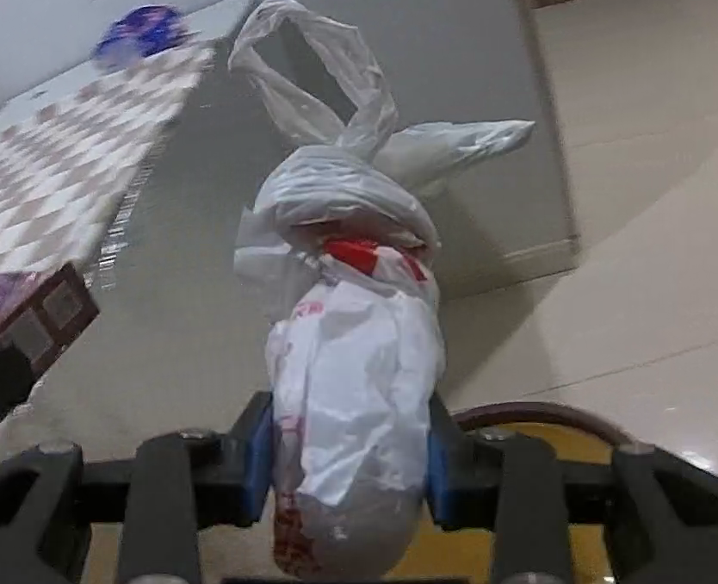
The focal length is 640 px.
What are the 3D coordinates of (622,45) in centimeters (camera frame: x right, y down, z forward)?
(92.3, -84.4, 198.0)

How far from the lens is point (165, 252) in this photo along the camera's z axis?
0.47 m

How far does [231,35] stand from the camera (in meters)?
0.75

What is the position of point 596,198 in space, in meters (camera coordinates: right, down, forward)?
(0.563, -0.216, 1.439)

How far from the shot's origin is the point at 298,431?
0.12 meters

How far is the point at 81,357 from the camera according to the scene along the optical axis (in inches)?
13.66

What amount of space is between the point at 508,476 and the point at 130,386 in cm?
34.6

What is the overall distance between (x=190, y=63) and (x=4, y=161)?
0.877 ft

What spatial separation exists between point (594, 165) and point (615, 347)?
2.013 ft

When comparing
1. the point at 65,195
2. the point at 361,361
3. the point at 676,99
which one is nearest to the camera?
the point at 361,361

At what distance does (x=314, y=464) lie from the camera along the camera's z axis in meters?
0.11

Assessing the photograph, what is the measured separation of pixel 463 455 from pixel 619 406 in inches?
40.65

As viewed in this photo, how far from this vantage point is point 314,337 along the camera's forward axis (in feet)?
0.42

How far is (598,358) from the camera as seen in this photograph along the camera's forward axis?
111.1 centimetres

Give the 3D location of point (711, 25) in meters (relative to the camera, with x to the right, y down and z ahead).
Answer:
(1.259, -0.922, 1.885)

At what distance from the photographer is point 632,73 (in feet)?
5.95

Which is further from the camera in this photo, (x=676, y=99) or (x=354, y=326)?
(x=676, y=99)

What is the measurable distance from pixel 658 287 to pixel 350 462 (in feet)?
3.99

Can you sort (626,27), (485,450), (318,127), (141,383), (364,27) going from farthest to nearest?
(626,27) > (364,27) > (141,383) > (318,127) > (485,450)

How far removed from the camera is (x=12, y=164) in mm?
665

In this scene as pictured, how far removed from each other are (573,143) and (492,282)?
0.57 metres

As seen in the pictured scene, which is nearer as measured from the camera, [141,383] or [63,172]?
[141,383]

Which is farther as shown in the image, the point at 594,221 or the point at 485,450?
the point at 594,221
